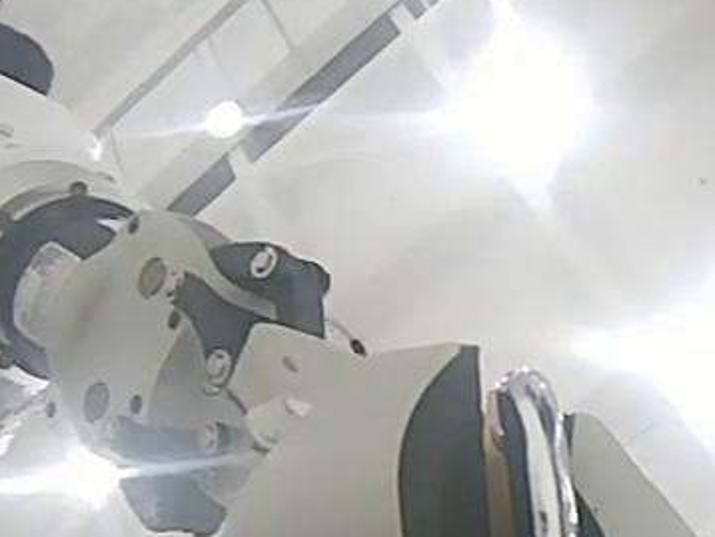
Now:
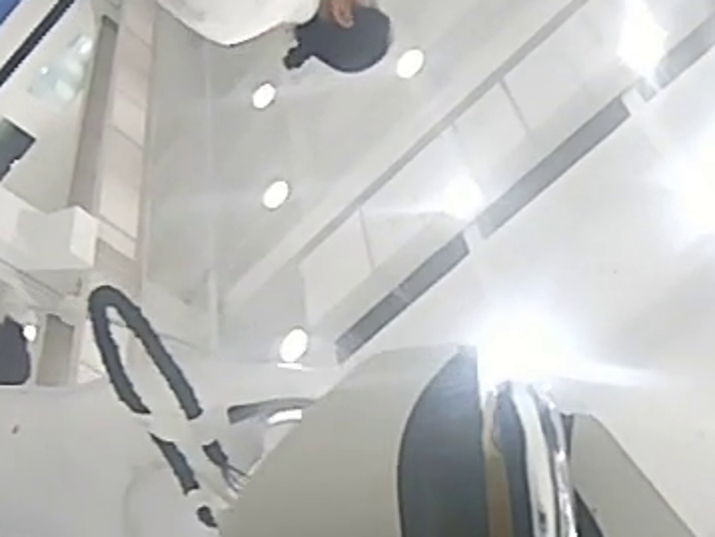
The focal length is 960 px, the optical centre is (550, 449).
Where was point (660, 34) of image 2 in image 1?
out of view
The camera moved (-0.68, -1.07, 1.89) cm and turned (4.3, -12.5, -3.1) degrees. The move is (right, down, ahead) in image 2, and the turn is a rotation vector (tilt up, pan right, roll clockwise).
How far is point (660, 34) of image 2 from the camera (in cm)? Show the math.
Match in image 1: out of view, so can't triangulate
Depth by eye ≈ 905.4 cm
